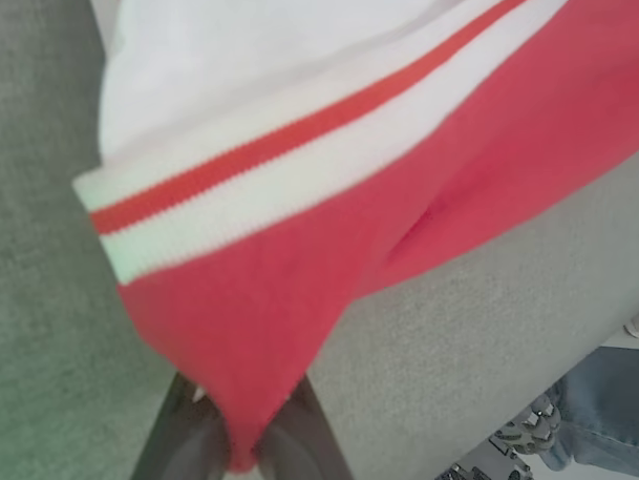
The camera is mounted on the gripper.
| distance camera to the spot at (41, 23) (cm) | 8.4 |
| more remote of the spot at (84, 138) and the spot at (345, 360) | spot at (345, 360) |
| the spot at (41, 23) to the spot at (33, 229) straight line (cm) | 3.6 |
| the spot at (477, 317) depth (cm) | 18.7 |
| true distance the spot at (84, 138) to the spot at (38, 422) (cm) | 5.5 |
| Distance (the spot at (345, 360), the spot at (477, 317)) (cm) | 6.0 |
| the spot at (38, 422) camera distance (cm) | 9.1 |
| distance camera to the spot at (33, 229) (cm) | 8.6 |
